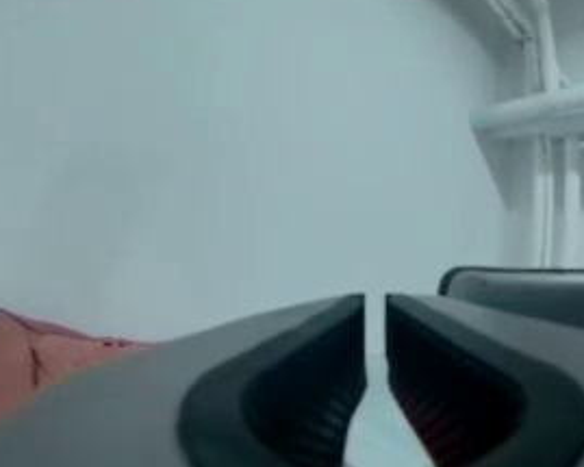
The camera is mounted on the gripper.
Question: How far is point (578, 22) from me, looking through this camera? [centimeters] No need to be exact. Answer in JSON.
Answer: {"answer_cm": 119}

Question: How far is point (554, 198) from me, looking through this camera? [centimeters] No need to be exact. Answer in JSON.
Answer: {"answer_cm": 150}

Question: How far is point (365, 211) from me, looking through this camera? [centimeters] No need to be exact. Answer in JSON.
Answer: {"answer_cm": 130}

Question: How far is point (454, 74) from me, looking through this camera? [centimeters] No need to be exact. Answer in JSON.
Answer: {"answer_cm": 151}

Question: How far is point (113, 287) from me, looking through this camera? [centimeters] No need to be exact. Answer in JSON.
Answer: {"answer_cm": 91}

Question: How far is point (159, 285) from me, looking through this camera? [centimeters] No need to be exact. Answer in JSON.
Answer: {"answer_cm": 97}

